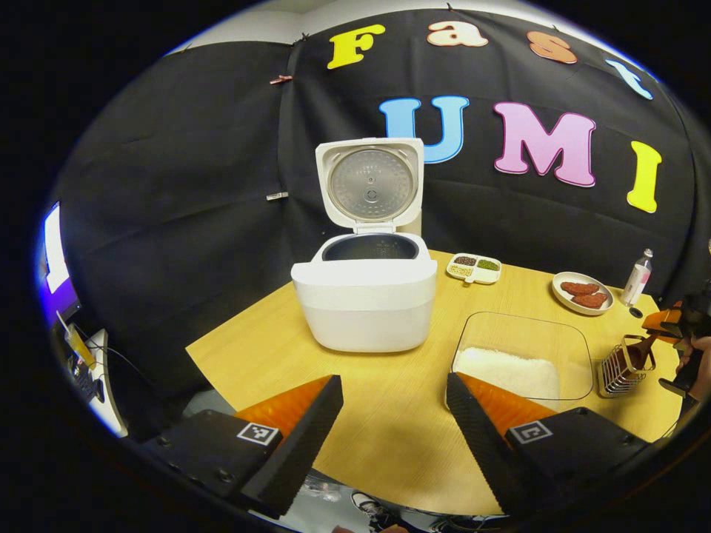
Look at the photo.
How much more distant from the viewpoint is point (561,147) than point (338,443)? Answer: 17.3 centimeters
Given point (590,288) and point (530,429), return the one closer to the camera. Answer: point (530,429)
depth of point (462,357) Answer: 33.7 centimeters
In three-dimensional space, how far apart are point (462,357) and point (530,429)? Answer: 32.1 centimeters
